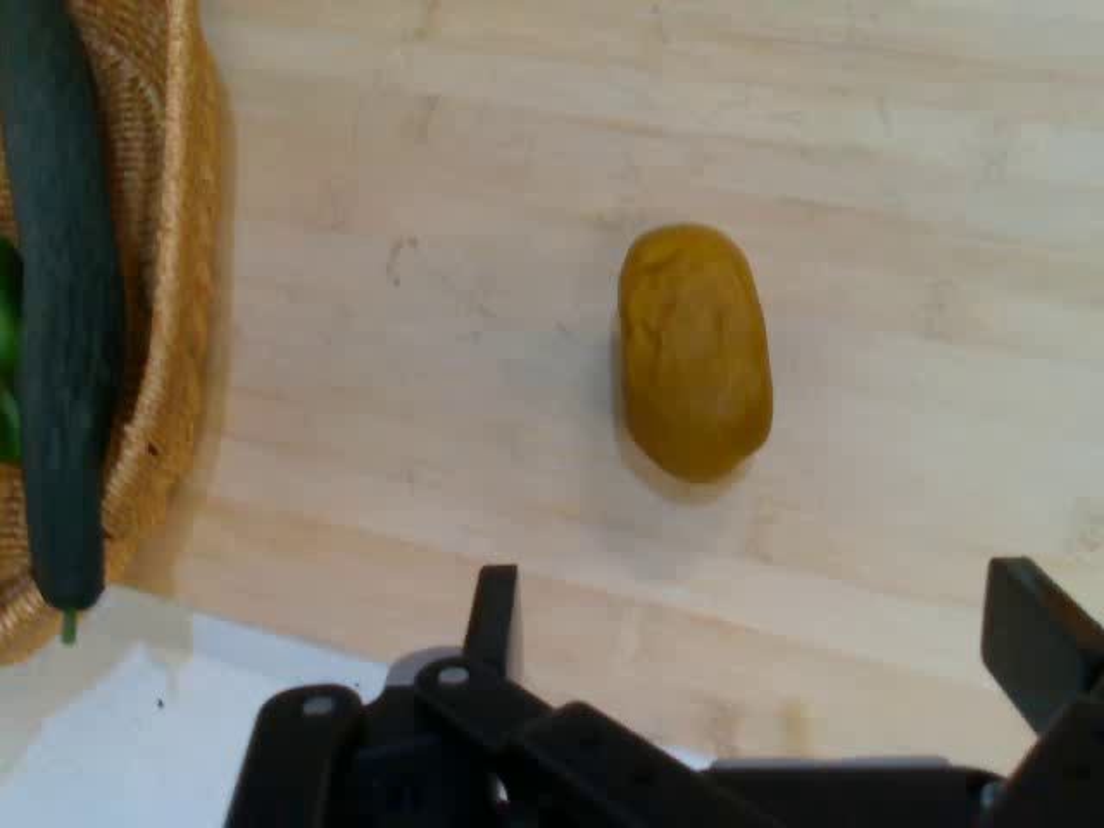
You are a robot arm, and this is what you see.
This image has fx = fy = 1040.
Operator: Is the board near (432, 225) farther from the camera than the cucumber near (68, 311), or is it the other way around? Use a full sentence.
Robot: In this photo, of the board near (432, 225) and the cucumber near (68, 311), the more distant one is the board.
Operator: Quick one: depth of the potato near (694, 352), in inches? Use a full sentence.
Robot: Along the camera's viewing axis, the potato near (694, 352) is 13.8 inches out.
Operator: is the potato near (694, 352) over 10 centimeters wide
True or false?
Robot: false
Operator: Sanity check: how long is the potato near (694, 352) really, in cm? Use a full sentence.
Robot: The object referred to as the potato near (694, 352) is roughly 9.3 centimeters long.
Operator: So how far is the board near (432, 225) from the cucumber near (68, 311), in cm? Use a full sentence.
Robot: The board near (432, 225) and the cucumber near (68, 311) sit about 15.0 centimeters from each other.
